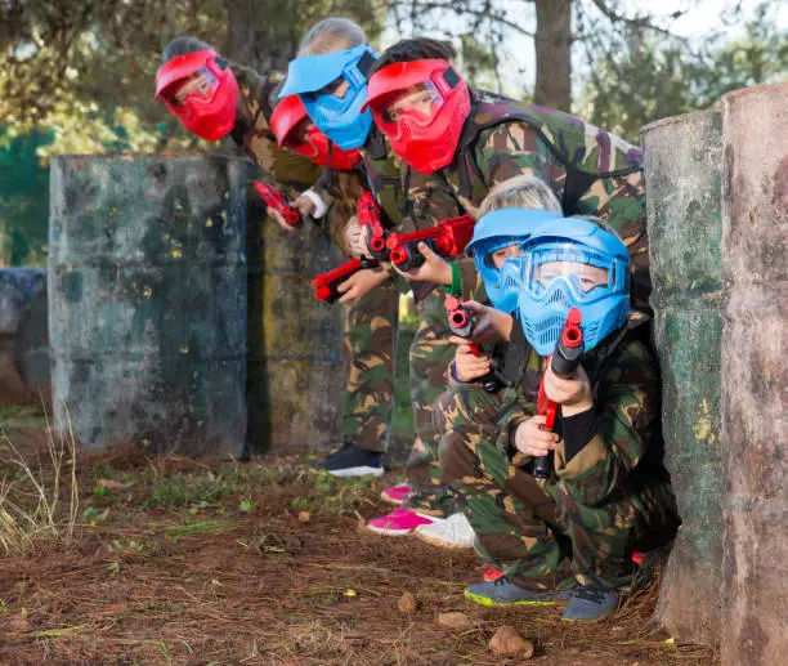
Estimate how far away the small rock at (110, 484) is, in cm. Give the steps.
Edge pixels: (96, 483), (124, 486)
True size ≈ 12.4 cm
Size in pixels = √((124 − 96)² + (486 − 483)²) = 28 px
Focal length ≈ 1080 px
Depth = focal length × true size / size in pixels = 1080 × 12.4 / 28 = 478.3 cm
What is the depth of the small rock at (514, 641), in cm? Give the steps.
Edge pixels: (488, 646), (534, 646)
True size ≈ 10.9 cm
Size in pixels = 534 − 488 = 46 px
Depth = focal length × true size / size in pixels = 1080 × 10.9 / 46 = 255.9 cm
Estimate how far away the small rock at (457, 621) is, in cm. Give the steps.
Edge pixels: (437, 620), (473, 620)
True size ≈ 9.4 cm
Size in pixels = 473 − 437 = 36 px
Depth = focal length × true size / size in pixels = 1080 × 9.4 / 36 = 282.0 cm
